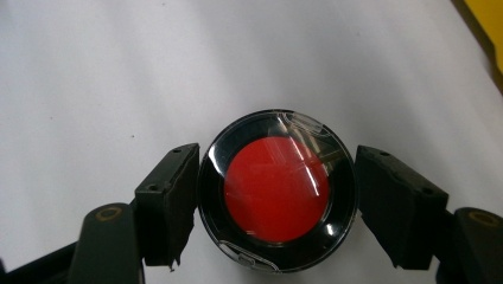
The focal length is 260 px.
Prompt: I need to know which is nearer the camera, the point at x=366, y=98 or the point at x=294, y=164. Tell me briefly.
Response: The point at x=294, y=164 is nearer.

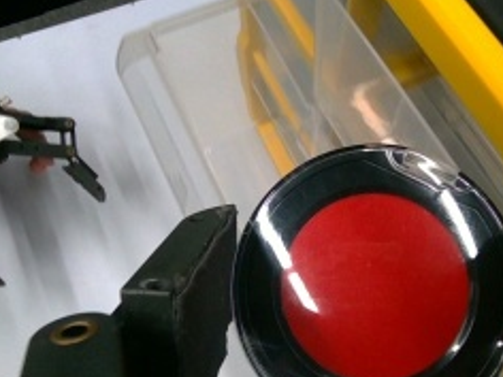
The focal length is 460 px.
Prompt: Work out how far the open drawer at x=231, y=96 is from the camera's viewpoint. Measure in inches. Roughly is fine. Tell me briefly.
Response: The camera is 9 in from the open drawer at x=231, y=96.

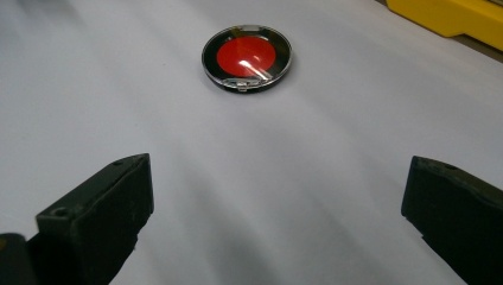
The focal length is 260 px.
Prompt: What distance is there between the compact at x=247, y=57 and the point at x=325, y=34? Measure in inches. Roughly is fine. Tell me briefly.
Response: Just about 3 in.

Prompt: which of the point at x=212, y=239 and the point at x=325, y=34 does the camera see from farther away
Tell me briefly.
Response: The point at x=325, y=34 lies farther out.

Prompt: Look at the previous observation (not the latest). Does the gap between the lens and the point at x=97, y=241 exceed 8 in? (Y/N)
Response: Y

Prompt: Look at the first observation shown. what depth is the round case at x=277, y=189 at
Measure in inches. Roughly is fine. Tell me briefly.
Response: Depth: 3 in.

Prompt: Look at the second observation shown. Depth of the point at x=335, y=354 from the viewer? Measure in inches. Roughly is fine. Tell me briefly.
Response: Maybe 3 in.

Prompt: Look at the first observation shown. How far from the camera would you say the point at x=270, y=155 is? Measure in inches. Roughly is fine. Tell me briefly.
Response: Depth: 3 in.

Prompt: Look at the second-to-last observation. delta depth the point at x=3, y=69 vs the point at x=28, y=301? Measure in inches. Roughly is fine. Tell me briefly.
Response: My estimate is 4 in.

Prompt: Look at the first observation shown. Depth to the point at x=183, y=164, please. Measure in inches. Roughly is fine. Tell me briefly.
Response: Looks like 3 in.

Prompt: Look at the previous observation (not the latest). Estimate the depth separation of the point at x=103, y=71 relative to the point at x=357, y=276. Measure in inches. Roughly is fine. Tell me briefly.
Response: Just about 18 in.

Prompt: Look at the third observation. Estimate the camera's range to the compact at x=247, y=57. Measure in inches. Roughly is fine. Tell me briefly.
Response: Approximately 7 in.

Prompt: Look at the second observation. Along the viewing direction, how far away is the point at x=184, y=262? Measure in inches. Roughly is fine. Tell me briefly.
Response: Close to 3 in.

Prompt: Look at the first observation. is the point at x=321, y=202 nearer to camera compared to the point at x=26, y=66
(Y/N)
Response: Y

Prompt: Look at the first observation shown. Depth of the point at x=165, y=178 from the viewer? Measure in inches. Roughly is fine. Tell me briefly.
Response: It's roughly 3 in from the lens.

